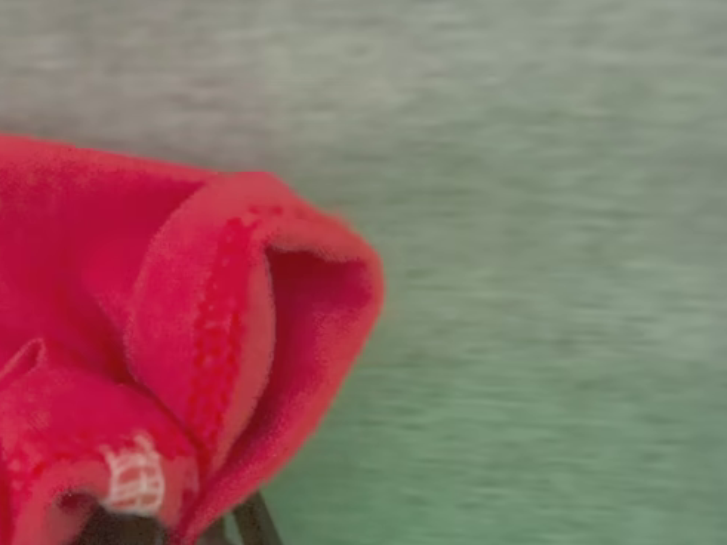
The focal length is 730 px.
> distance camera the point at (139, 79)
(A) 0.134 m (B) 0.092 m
B
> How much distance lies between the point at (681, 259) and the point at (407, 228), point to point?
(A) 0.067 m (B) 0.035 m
B
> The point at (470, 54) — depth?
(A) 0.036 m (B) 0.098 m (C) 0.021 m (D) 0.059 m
B
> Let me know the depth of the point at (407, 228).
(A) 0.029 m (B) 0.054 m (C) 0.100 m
C
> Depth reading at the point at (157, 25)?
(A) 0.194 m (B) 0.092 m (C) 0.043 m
B
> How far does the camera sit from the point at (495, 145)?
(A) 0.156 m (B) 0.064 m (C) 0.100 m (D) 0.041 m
C
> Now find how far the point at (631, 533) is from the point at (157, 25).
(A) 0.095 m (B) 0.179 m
A
